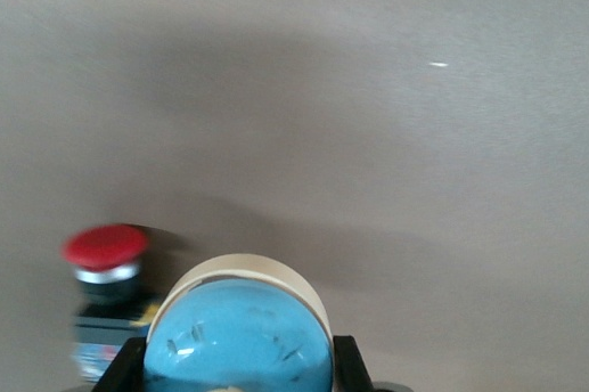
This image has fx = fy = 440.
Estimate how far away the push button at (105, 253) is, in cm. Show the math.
Physical size ≈ 3.9 cm
Endpoints: (105, 226), (105, 304)
Apparent size = 304 − 226 = 78 px
Distance = focal length × physical size / apparent size = 440 × 3.9 / 78 = 22.0 cm
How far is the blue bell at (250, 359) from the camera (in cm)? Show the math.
Physical size ≈ 5.6 cm
Endpoints: (144, 359), (333, 359)
Apparent size = 333 − 144 = 189 px
Distance = focal length × physical size / apparent size = 440 × 5.6 / 189 = 13.0 cm
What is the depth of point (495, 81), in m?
0.19
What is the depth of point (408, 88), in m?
0.20
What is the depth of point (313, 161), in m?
0.21
